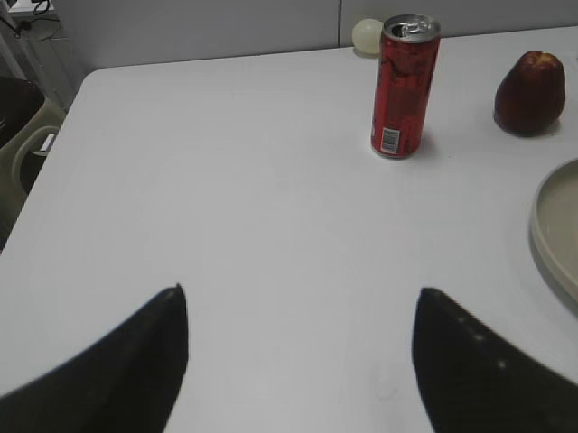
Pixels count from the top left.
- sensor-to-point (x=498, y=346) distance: 8.8 cm.
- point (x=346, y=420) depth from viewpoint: 30.2 cm.
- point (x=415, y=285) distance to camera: 37.1 cm.
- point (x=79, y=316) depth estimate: 36.7 cm.
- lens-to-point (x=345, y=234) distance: 41.2 cm.
